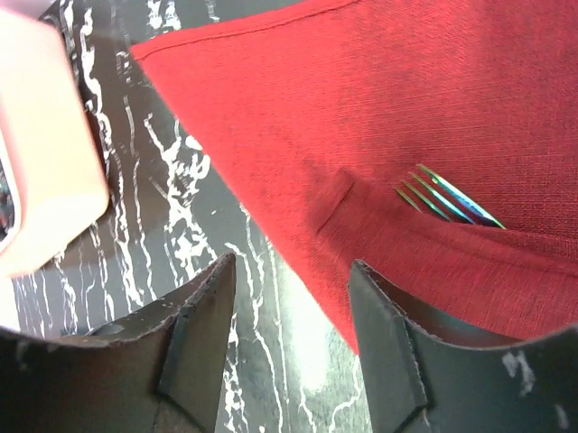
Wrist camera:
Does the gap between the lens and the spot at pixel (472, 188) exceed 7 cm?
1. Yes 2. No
1. Yes
